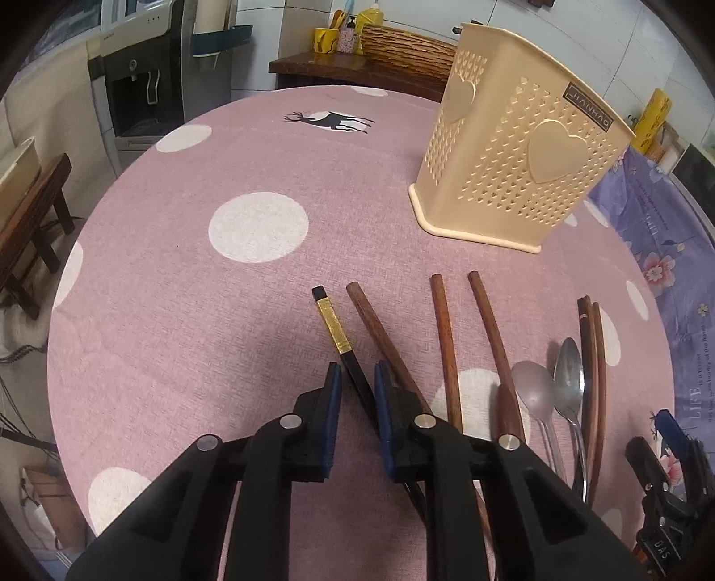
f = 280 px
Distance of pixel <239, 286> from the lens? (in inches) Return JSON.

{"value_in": 5.7}

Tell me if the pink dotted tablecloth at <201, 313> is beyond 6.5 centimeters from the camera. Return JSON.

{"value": true}

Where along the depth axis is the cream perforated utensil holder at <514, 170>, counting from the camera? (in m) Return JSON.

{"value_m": 0.143}

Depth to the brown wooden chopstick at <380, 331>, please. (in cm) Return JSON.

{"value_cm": 14.1}

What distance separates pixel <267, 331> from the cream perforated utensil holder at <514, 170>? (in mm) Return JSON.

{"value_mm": 179}

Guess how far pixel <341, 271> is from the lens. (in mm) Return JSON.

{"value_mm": 163}

